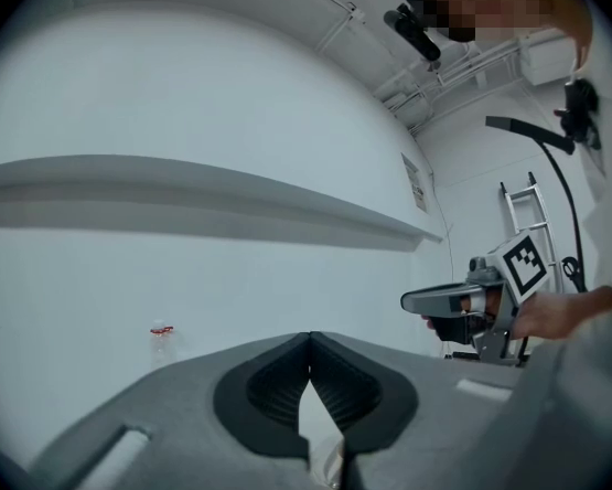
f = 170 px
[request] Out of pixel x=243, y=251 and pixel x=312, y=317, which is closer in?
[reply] pixel x=243, y=251
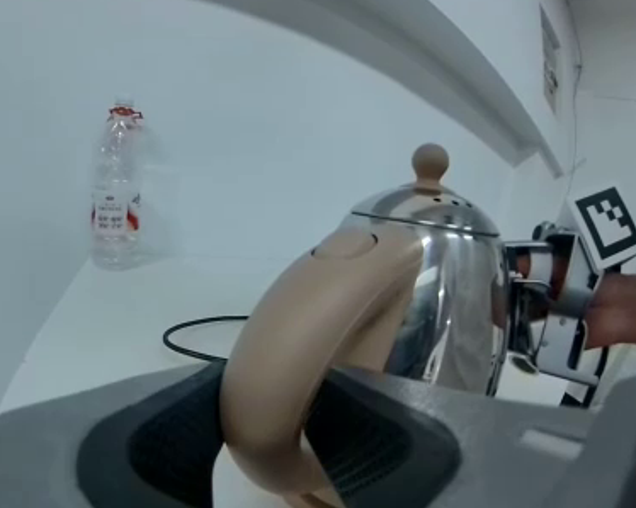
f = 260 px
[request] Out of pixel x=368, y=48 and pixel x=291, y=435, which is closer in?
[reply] pixel x=291, y=435
